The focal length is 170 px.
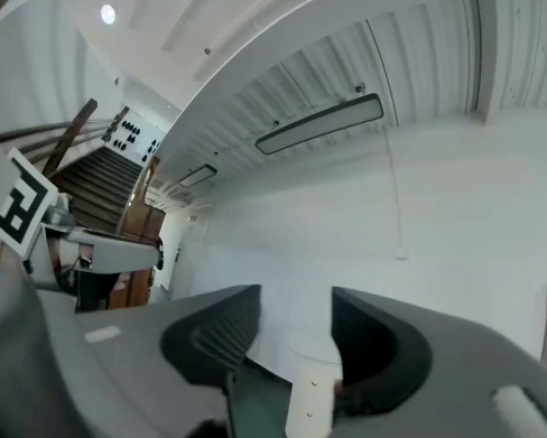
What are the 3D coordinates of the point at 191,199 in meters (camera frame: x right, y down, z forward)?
(-2.174, -0.476, 4.258)

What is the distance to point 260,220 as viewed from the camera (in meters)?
2.120

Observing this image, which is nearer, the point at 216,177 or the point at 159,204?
the point at 216,177

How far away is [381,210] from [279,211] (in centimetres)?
110.4

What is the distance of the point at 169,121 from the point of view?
5753mm

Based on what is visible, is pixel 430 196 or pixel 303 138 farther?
pixel 303 138

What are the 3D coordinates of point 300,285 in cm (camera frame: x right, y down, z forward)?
(23.9, 60.1, 146.5)

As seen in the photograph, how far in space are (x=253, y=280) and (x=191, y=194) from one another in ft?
10.639

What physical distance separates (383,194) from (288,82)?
4.073 feet

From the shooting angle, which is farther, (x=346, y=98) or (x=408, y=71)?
(x=346, y=98)

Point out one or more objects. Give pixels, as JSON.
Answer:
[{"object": "white post", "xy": [311, 397]}]

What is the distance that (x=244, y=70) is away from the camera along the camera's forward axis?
3.069ft

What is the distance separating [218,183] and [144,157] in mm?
4789

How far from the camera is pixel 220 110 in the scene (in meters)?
1.576

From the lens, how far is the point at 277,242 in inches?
71.43

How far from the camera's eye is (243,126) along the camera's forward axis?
5.772 ft

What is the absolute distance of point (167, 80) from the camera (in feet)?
12.894

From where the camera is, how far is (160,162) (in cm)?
252.9
